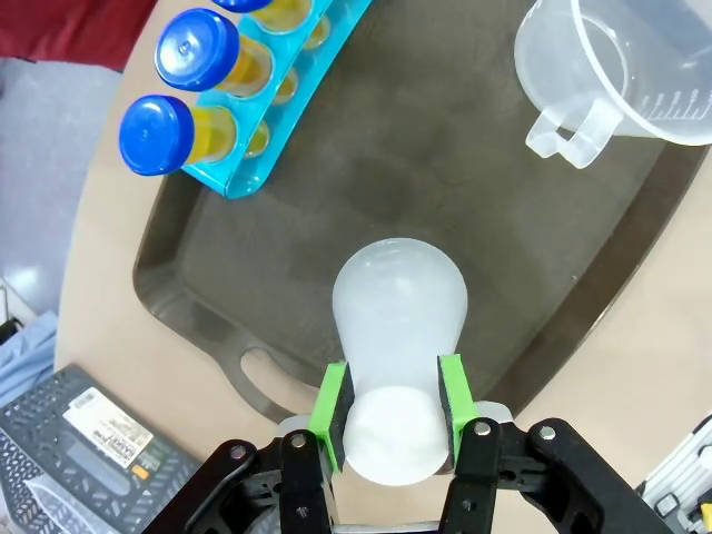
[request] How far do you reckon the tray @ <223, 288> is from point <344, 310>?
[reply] Somewhere around 124 mm.
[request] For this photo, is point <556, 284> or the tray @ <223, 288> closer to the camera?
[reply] Point <556, 284>.
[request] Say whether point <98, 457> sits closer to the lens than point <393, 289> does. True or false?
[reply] False.
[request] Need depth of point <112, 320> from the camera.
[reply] Looks like 321 mm.
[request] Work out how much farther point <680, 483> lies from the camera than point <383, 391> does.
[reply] It's 327 mm farther away.
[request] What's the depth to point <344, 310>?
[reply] Close to 207 mm.
